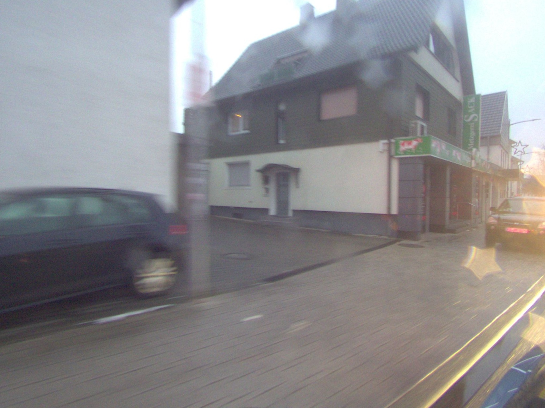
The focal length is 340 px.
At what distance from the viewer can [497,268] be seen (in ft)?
25.4

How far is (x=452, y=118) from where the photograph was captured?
18356 millimetres

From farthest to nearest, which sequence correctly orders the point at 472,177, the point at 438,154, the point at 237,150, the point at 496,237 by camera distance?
the point at 472,177, the point at 237,150, the point at 438,154, the point at 496,237

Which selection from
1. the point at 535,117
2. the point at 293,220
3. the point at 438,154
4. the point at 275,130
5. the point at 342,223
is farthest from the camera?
the point at 535,117

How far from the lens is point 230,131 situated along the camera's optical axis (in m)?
18.2

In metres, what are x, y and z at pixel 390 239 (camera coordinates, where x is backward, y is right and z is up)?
(-11.78, 3.99, -1.16)

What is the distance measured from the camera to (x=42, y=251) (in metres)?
3.30

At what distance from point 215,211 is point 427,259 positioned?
1268 centimetres

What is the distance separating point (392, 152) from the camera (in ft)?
40.7

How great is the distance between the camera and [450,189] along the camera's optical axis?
1832 centimetres

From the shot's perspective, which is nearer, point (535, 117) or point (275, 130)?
point (275, 130)

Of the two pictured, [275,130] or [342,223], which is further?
[275,130]

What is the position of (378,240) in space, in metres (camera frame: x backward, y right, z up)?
(-11.30, 3.44, -1.14)

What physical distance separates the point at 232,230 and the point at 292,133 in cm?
528

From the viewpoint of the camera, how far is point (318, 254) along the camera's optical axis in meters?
8.27

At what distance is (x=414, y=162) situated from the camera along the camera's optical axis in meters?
12.0

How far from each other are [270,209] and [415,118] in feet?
23.5

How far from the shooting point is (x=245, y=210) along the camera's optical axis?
57.1 feet

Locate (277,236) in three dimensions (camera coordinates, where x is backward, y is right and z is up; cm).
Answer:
(-1161, 14, -106)

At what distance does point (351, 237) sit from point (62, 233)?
9797 mm

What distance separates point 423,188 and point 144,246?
10.4 m

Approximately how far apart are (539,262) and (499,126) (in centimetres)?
2106

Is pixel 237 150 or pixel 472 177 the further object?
pixel 472 177
